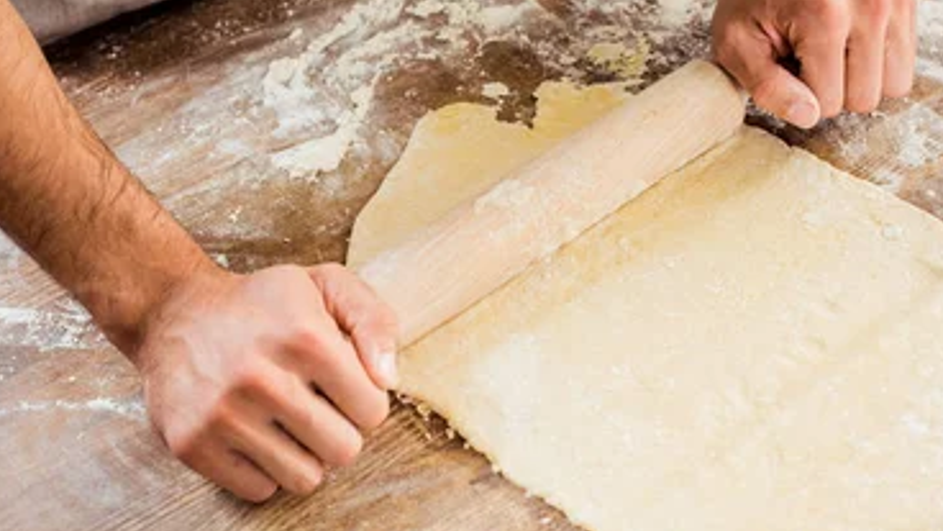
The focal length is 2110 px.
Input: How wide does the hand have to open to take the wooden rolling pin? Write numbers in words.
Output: four centimetres
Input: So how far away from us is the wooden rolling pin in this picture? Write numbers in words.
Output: one hundred three centimetres
